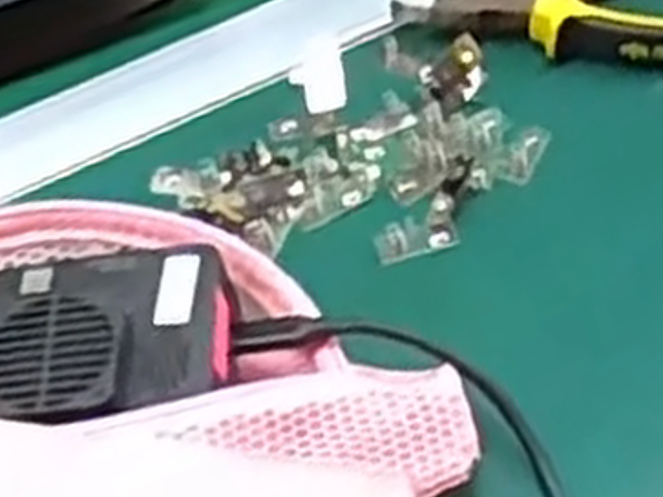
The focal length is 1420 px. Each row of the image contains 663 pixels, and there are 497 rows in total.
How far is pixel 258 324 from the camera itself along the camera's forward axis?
0.46 meters

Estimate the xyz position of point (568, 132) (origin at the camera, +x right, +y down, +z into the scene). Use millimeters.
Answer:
(89, -43, 525)

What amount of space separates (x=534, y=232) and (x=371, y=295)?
0.06 metres

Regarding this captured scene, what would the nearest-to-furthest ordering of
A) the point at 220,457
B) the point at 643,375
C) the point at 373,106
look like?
the point at 220,457 < the point at 643,375 < the point at 373,106

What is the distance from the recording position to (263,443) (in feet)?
1.31

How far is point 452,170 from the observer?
518 mm

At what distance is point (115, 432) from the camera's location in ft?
1.27

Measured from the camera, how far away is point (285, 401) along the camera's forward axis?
0.41m

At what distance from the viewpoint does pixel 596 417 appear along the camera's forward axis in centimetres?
46.3

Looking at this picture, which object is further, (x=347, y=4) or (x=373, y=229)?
(x=347, y=4)

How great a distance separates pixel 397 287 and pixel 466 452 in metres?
0.09

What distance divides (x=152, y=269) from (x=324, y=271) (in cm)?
7.6

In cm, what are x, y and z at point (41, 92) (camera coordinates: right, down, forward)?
(-11.6, -6.2, 57.3)

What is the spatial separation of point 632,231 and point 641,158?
0.107ft

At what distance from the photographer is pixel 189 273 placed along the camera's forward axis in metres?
0.44

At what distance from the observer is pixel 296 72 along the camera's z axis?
55.4 centimetres

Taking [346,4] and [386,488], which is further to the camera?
[346,4]

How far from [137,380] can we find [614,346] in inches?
6.50

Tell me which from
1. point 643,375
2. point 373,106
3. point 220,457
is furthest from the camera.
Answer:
point 373,106

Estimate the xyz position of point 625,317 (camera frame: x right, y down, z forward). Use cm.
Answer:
(10.2, 2.4, 48.6)

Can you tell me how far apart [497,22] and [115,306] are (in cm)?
20.8

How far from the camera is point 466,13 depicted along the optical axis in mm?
550

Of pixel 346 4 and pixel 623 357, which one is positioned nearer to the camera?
pixel 623 357
